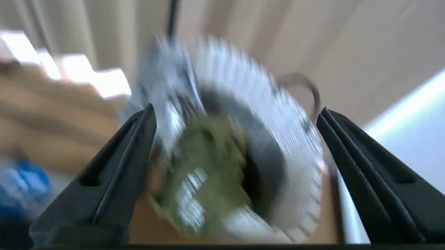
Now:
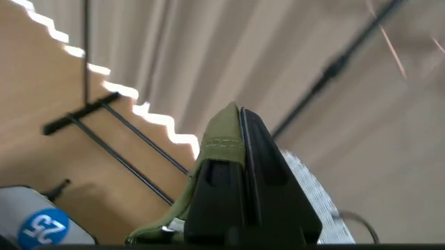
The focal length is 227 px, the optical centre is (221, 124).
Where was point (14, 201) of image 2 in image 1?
out of view
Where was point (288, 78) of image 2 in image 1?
out of view
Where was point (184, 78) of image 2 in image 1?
[76, 14]
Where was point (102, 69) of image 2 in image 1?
out of view
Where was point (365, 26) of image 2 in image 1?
out of view
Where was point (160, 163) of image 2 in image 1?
[88, 123]
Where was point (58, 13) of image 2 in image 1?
out of view
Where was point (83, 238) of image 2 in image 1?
out of view
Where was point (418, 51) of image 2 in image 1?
out of view
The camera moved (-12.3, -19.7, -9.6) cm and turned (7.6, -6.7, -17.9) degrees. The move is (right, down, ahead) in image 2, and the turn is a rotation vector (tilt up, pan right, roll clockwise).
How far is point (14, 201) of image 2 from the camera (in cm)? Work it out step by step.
Same point in image 1: out of view, so can't triangulate
Depth by eye ~ 54.5 cm
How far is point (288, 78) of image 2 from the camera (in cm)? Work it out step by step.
Same point in image 1: out of view, so can't triangulate
Depth by eye ~ 74.9 cm
